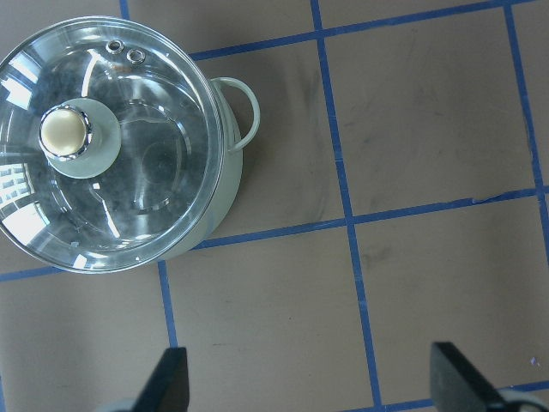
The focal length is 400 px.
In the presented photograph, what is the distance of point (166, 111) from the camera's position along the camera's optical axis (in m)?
0.412

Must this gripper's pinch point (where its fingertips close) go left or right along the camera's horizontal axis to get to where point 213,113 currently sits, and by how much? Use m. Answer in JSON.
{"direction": "left", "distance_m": 0.074}

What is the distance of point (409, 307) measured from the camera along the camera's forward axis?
1.611 ft

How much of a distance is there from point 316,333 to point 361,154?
0.231 m

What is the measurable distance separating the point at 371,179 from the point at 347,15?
0.207 metres

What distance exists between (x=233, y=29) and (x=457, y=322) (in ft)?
1.508

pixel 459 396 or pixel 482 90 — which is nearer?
pixel 459 396

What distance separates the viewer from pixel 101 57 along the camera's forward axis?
39.7 centimetres

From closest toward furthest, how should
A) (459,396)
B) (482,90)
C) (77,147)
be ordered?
1. (459,396)
2. (77,147)
3. (482,90)

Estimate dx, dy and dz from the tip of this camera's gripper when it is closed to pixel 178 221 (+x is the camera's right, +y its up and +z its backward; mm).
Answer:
(-108, 43, -221)

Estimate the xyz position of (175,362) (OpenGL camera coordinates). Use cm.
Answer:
(-3.4, -5.3, -13.1)

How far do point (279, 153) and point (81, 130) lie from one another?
242 millimetres

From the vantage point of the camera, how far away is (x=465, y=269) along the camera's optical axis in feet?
1.603

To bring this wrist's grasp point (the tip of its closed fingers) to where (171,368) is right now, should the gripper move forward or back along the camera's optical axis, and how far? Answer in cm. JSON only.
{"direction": "back", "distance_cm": 3.3}

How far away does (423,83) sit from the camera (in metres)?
0.492

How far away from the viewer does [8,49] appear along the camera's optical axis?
51.2cm

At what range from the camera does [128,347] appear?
50.5 cm

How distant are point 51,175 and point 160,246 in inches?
5.97

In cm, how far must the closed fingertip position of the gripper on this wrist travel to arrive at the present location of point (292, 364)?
36.6

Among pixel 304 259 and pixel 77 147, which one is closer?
pixel 77 147

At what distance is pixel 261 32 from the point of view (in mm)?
499

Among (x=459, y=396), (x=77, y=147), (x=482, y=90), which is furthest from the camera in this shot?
(x=482, y=90)

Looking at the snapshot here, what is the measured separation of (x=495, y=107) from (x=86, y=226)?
0.494 metres

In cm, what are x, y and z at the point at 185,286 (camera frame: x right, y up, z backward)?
(-11.9, -10.5, -50.2)

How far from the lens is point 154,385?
4.60 inches

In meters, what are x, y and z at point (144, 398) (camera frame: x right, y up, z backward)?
(-0.038, -0.055, -0.111)

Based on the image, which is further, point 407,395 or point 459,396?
point 407,395
